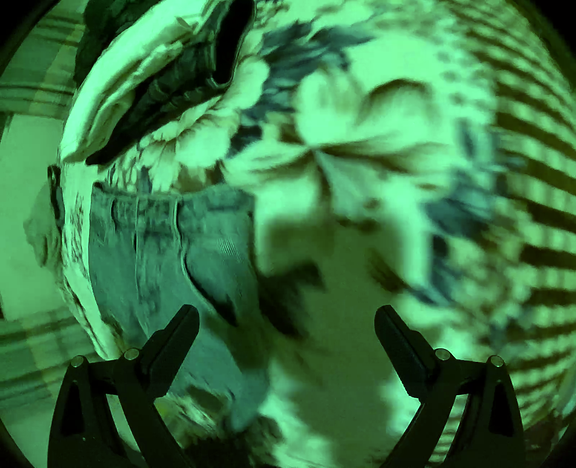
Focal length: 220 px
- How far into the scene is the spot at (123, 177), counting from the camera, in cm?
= 23.9
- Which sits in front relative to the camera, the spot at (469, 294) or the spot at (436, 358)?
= spot at (436, 358)
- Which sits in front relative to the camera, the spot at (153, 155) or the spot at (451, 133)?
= spot at (451, 133)
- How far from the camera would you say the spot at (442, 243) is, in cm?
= 9.5
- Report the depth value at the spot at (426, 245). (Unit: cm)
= 9.9
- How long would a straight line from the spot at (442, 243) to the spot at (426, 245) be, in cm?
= 1.0
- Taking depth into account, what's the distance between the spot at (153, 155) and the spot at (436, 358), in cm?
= 28.8
